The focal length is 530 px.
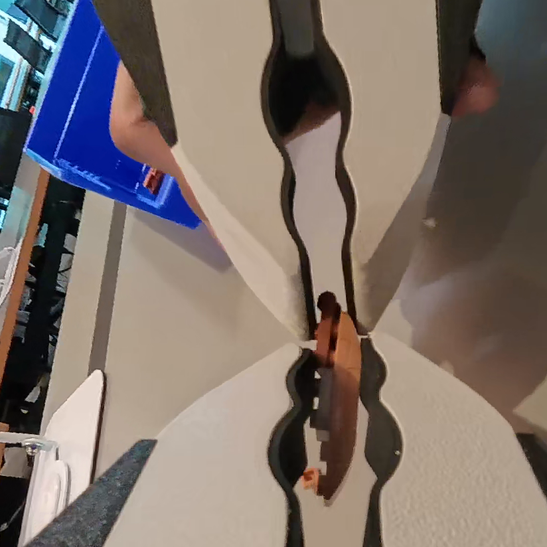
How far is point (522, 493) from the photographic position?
0.240ft

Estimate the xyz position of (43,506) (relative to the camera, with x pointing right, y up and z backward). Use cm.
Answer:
(-20.6, -21.2, -47.5)

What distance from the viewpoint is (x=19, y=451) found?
2773 millimetres

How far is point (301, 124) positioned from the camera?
18.1cm

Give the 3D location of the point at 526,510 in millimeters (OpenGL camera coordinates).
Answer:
(38, -35, -70)

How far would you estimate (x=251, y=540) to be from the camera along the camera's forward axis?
2.74 inches

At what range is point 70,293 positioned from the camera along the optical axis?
0.723m

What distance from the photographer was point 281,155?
133 mm

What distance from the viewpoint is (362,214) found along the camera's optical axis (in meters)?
0.130

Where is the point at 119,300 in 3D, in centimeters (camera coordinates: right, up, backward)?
(-14.2, -3.1, -53.1)

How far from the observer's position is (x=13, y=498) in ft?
5.111

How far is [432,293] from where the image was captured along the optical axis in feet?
0.644
